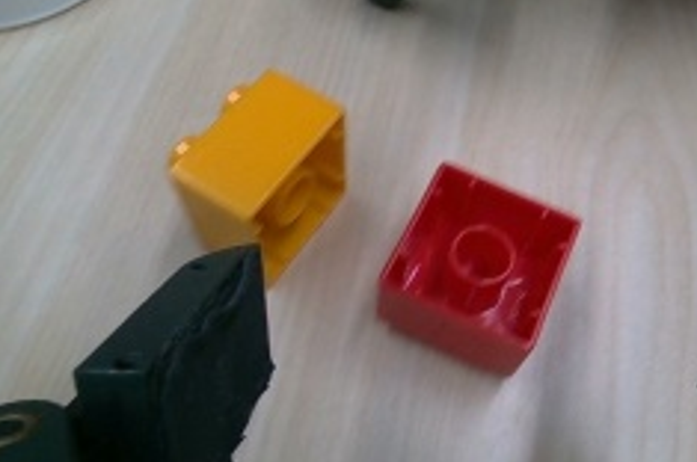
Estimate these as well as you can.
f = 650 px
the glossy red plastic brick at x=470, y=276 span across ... 0.032 m
